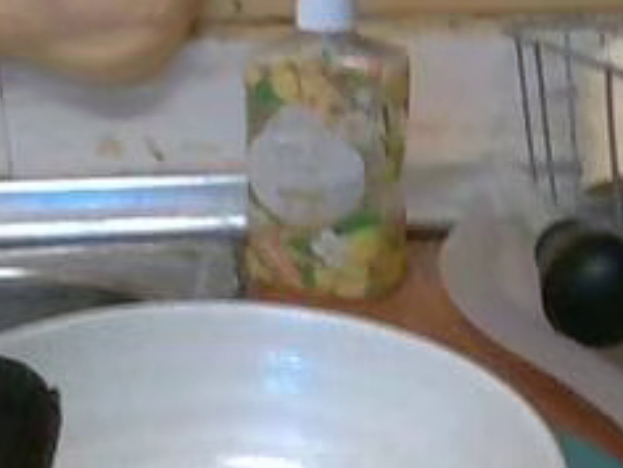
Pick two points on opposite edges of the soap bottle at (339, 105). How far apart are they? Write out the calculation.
Real span ≈ 7.9 cm
Edge pixels: (246, 105), (407, 105)
Span in the image = 407 − 246 = 161 px
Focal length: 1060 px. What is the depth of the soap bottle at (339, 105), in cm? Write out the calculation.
Depth = focal length × real span / span in the image = 1060 × 7.9 / 161 = 52.0 cm
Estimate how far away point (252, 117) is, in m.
0.527
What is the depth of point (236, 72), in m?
0.630
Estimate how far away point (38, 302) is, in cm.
56.1
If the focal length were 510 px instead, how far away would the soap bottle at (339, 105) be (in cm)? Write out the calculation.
Depth = focal length × real span / span in the image = 510 × 7.9 / 161 = 25.0 cm
